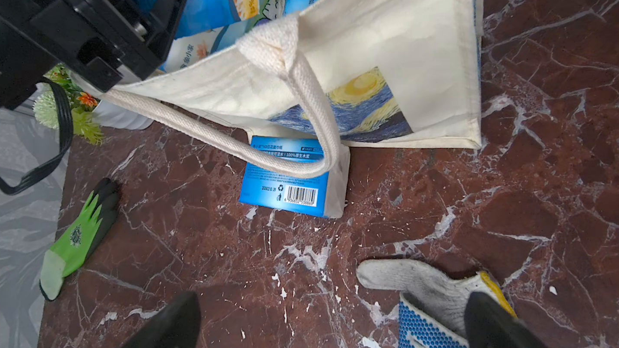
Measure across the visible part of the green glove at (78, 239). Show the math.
Actual size ≈ 25.0 cm
Edge pixels: (40, 290), (117, 188)
Apparent size = sqrt((117 - 40)^2 + (290 - 188)^2) = 128 px
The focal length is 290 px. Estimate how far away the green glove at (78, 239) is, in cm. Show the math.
Distance = focal length * actual size / apparent size = 290 * 25.0 / 128 = 56.6 cm
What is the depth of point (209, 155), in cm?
54.2
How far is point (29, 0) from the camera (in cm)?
11.6
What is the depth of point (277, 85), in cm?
21.0
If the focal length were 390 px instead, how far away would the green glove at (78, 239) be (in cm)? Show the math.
Distance = focal length * actual size / apparent size = 390 * 25.0 / 128 = 76.2 cm
